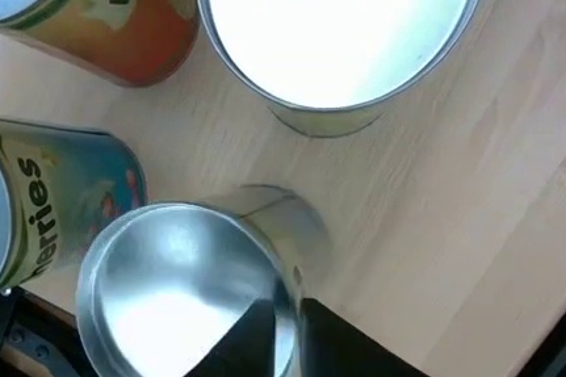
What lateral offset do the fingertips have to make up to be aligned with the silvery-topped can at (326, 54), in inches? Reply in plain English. The off-center distance of the silvery-topped can at (326, 54) from the gripper centerline is 0.4 in to the right.
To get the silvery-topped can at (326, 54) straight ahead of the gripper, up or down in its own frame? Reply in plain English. In the gripper's own frame, pointing straight at the silvery-topped can at (326, 54) requires the gripper to move up.
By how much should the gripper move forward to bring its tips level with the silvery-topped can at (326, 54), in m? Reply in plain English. The forward distance from the fingertips along the tool axis to the silvery-topped can at (326, 54) is 0.017 m.
